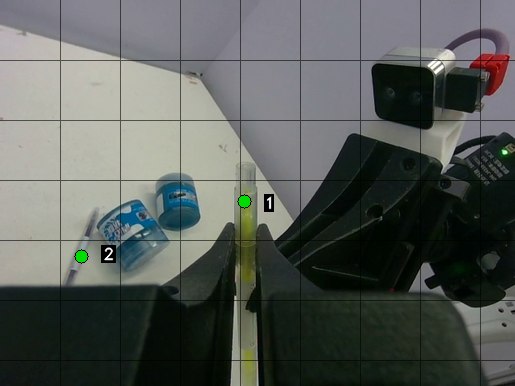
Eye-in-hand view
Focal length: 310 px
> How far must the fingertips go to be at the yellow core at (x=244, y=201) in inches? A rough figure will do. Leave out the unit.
1
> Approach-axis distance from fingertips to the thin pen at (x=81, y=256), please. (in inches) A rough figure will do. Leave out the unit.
5
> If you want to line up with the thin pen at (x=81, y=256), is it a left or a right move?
left
